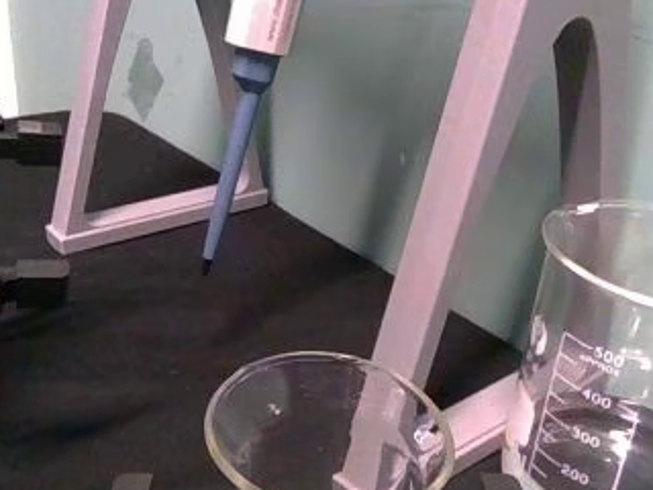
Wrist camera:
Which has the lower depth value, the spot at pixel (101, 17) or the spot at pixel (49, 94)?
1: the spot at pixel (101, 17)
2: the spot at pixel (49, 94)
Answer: 1: the spot at pixel (101, 17)
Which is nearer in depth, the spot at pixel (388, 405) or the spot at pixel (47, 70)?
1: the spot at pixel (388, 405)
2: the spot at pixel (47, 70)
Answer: 1: the spot at pixel (388, 405)
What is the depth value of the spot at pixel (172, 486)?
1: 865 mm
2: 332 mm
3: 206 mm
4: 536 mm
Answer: 2: 332 mm
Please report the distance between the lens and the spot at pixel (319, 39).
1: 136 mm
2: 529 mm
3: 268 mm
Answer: 2: 529 mm
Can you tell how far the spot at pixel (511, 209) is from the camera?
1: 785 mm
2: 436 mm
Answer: 2: 436 mm
